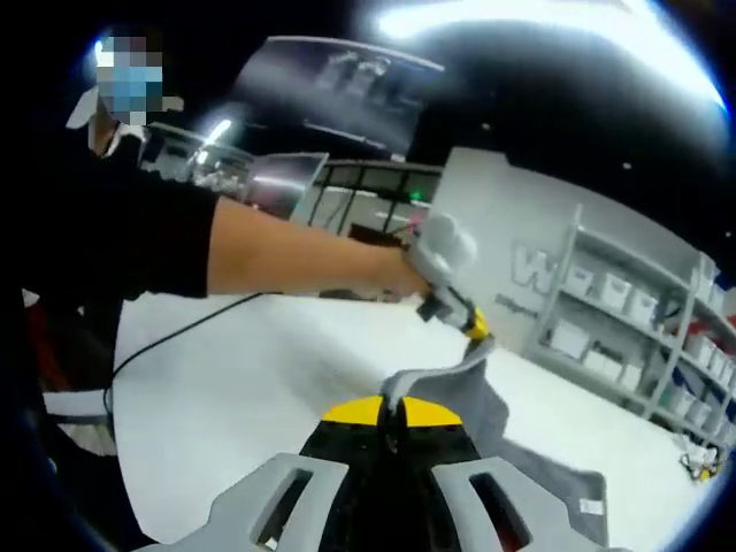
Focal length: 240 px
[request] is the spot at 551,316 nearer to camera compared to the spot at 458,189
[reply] Yes.
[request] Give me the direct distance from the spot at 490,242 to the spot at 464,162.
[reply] 1.05 meters.
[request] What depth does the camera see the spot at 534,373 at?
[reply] 0.74 meters.
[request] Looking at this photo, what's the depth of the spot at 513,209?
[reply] 2.42 meters.
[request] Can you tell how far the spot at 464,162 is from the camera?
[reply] 2.63 meters.
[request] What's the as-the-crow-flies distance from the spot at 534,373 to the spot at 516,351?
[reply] 1.84 meters.
